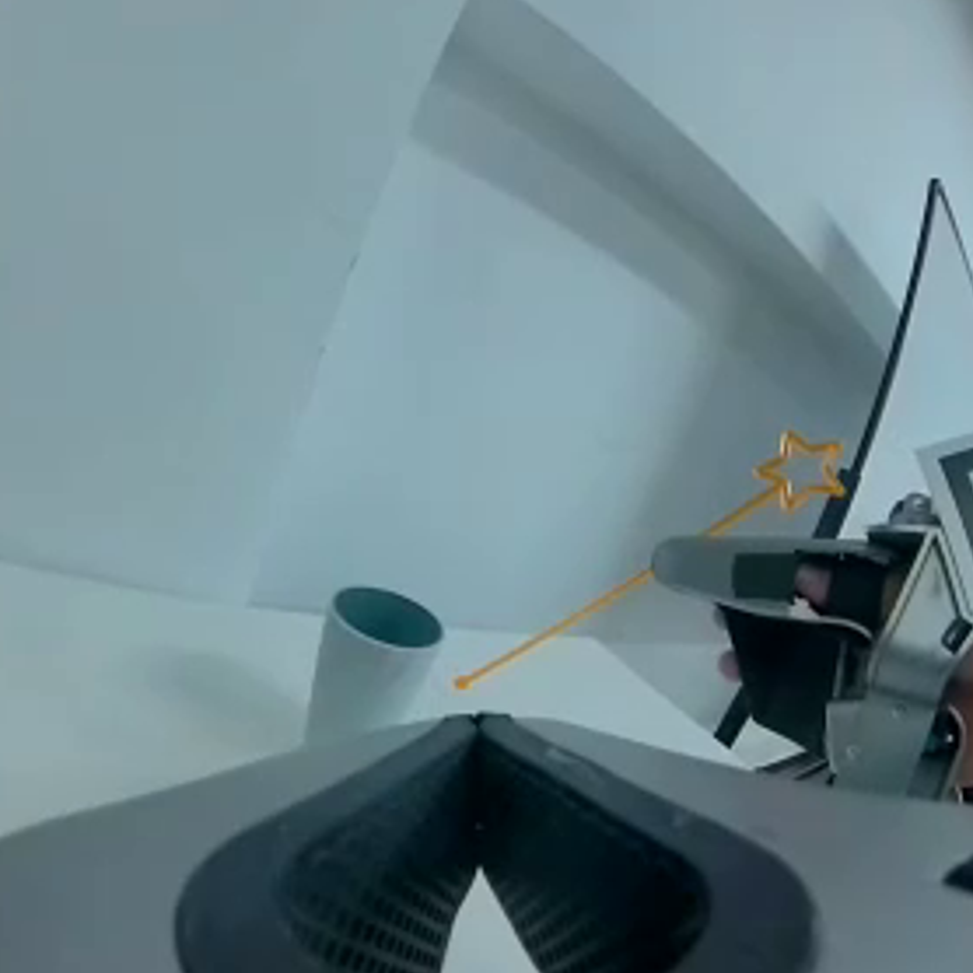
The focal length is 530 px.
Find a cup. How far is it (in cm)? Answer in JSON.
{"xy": [379, 652], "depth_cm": 30.4}
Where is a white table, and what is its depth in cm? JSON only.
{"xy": [8, 666], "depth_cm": 27.9}
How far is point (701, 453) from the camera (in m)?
1.021
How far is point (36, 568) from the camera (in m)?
0.393
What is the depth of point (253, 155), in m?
0.395
